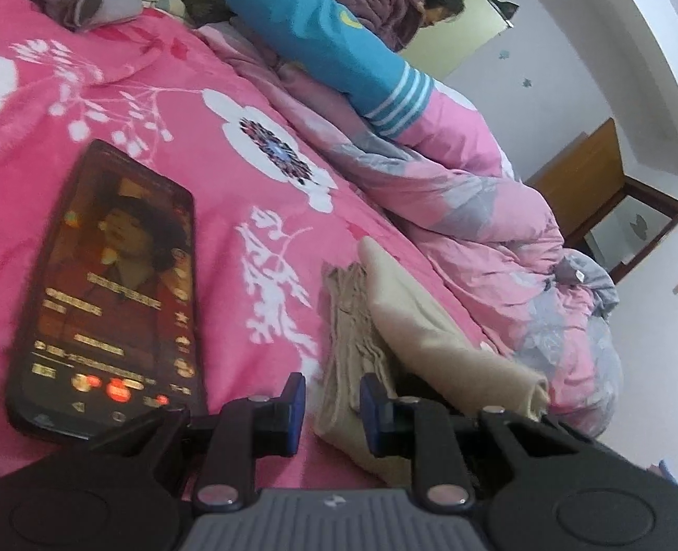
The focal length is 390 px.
How far off is the spot at (199, 147) from whoever took this picture?
[A] 311 millimetres [B] 590 millimetres

A

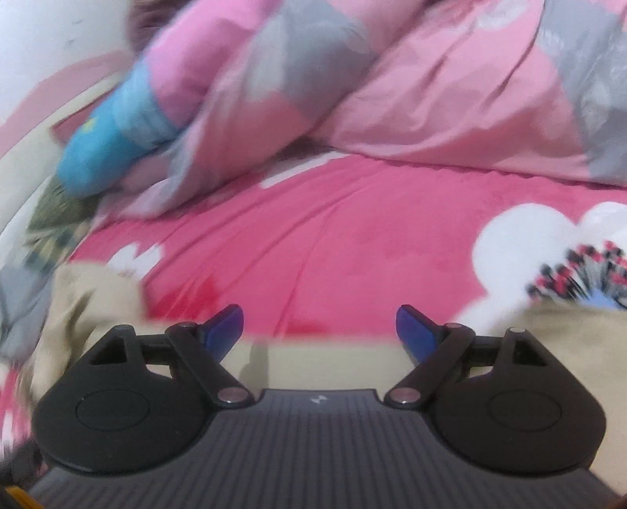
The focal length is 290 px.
How far off is the spot at (463, 241) from whoever took this picture?
[A] 49 millimetres [B] 105 millimetres [C] 226 millimetres

C

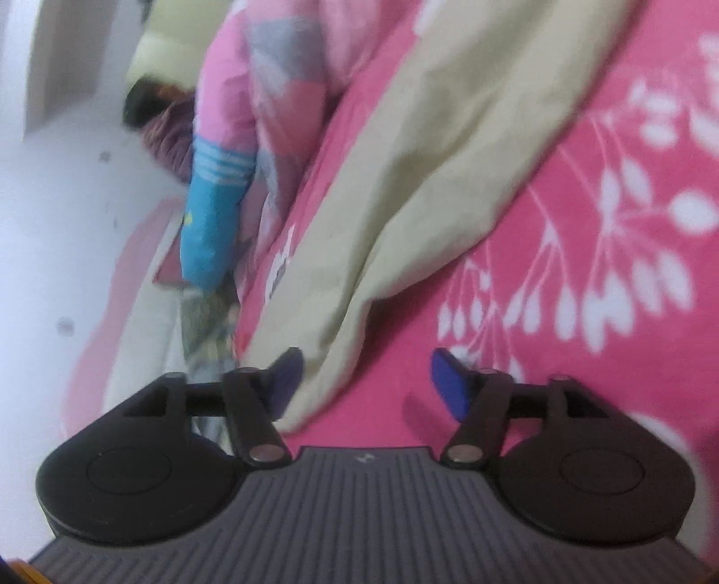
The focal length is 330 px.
How far off is the spot at (300, 133) from whoever took this picture?
[A] 1320 millimetres [B] 609 millimetres

B

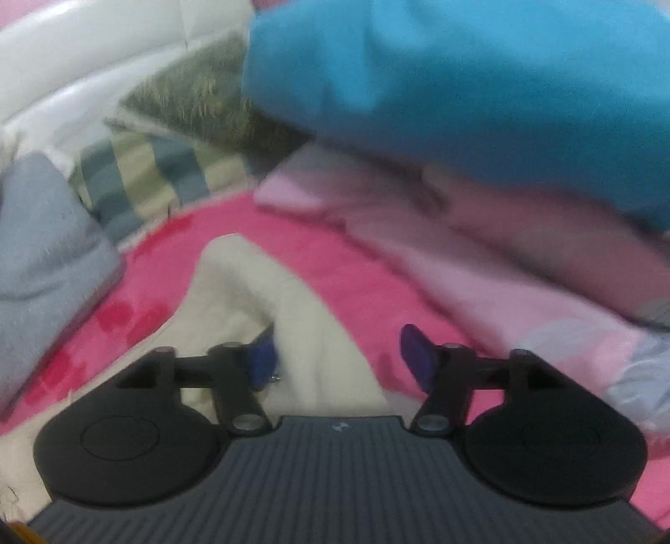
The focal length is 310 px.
How far off is the spot at (341, 117) from whoever took this picture?
[A] 328 millimetres [B] 213 millimetres [C] 505 millimetres [D] 138 millimetres

B

